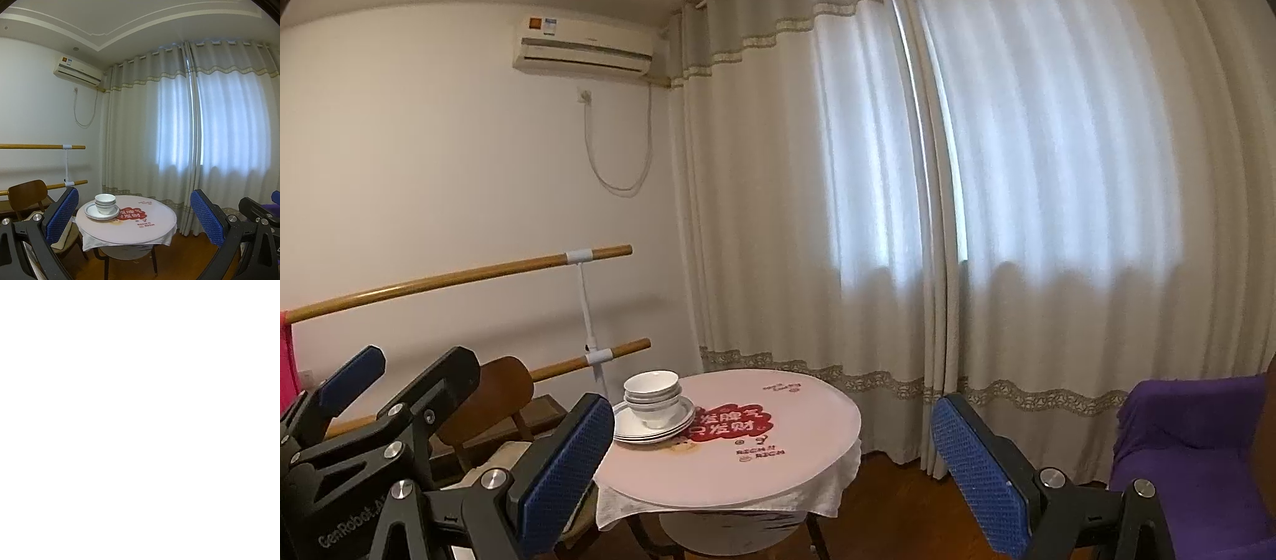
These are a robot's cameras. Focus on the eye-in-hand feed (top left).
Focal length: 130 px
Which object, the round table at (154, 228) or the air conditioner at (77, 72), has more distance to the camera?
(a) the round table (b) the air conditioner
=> (b) the air conditioner
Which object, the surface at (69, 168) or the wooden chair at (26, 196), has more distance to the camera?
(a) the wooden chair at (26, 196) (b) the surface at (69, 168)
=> (b) the surface at (69, 168)
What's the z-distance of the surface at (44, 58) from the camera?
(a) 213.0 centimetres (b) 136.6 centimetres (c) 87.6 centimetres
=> (b) 136.6 centimetres
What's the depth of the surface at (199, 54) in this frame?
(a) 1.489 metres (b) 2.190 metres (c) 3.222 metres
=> (a) 1.489 metres
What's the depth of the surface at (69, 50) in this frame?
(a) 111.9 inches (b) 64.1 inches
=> (b) 64.1 inches
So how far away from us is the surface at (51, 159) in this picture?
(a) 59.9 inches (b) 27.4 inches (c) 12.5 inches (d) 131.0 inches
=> (a) 59.9 inches
